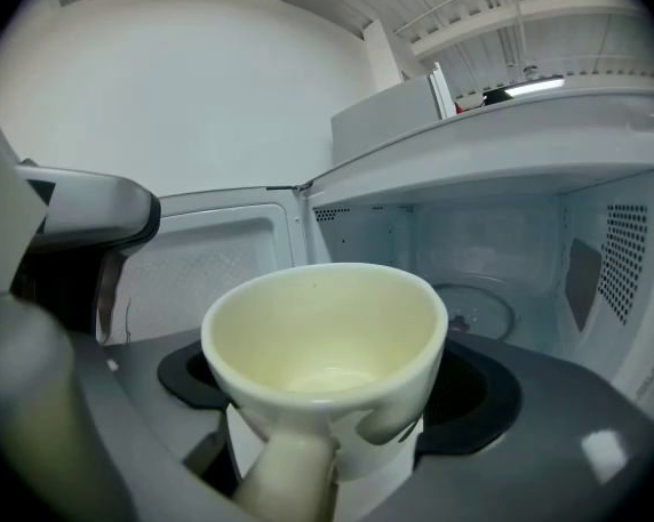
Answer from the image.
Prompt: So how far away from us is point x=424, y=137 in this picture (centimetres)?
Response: Around 7.6 centimetres

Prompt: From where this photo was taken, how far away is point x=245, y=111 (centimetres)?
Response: Around 53.7 centimetres

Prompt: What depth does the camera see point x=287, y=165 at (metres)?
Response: Around 0.681 metres

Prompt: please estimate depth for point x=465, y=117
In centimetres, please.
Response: Around 5.4 centimetres

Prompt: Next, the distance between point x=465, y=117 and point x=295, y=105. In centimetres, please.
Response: Around 93.3 centimetres

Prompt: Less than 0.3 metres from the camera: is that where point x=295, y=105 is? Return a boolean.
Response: False

